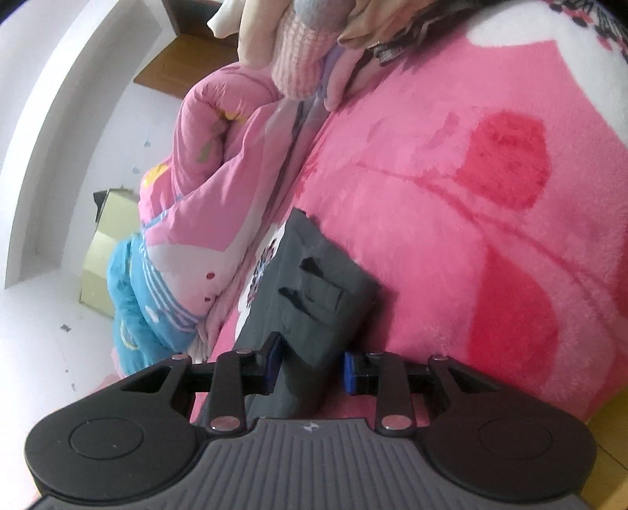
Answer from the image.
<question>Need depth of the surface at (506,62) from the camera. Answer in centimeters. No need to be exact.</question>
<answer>9 cm</answer>
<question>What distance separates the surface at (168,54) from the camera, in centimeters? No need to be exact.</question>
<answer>185 cm</answer>
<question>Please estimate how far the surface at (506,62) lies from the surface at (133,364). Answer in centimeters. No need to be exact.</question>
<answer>108 cm</answer>
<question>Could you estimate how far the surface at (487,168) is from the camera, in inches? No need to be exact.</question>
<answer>4 in</answer>
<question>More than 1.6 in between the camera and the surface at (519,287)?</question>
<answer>Yes</answer>
